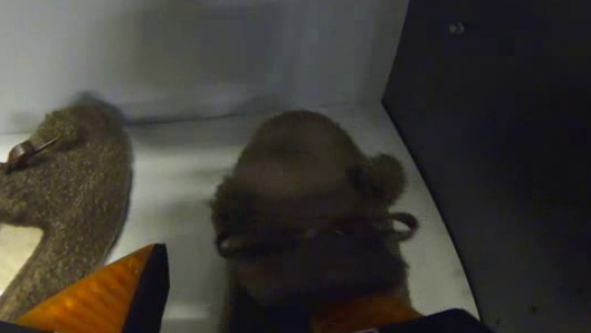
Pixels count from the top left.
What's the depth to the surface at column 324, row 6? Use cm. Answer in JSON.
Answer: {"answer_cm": 19.3}
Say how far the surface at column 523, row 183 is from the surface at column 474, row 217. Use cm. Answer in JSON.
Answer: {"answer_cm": 4.7}
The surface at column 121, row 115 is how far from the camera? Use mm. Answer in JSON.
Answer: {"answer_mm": 239}
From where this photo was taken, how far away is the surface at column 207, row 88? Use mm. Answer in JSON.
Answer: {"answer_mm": 234}
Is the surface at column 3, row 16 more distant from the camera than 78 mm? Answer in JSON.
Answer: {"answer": true}
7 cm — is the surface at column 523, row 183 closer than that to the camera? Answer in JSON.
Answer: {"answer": false}
